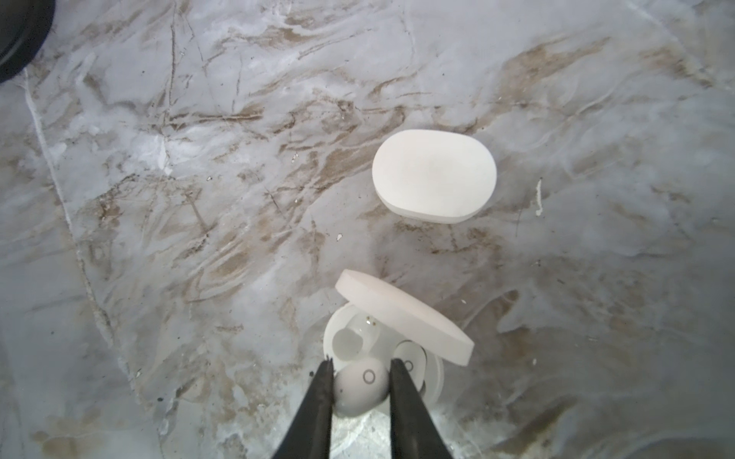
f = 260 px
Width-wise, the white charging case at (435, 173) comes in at 5.9 cm.
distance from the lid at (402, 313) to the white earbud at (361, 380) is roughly 2.5 cm
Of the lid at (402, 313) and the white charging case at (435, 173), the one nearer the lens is the lid.
